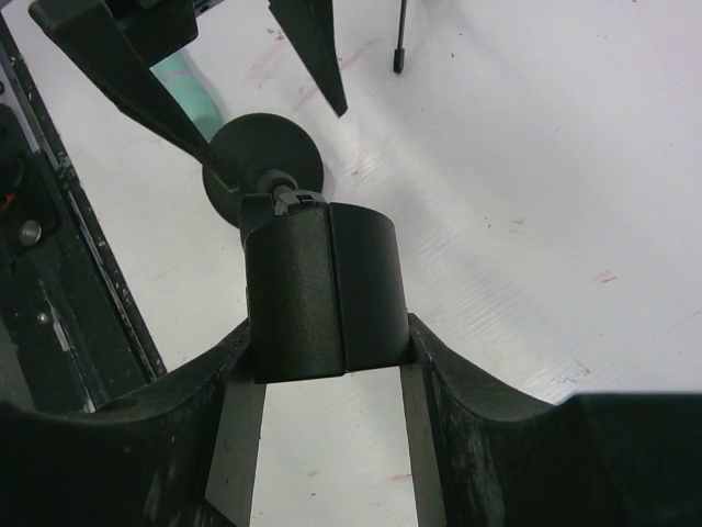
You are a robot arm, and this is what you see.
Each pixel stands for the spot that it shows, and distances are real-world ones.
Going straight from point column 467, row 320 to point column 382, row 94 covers 23.5 cm.
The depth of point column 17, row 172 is 49.5 cm.
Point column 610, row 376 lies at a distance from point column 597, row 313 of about 5.0 cm.
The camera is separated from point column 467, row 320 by 37.4 cm.
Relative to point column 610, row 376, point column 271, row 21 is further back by 13.2 cm.
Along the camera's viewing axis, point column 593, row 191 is 36.9 cm out.
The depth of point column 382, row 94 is 42.9 cm.
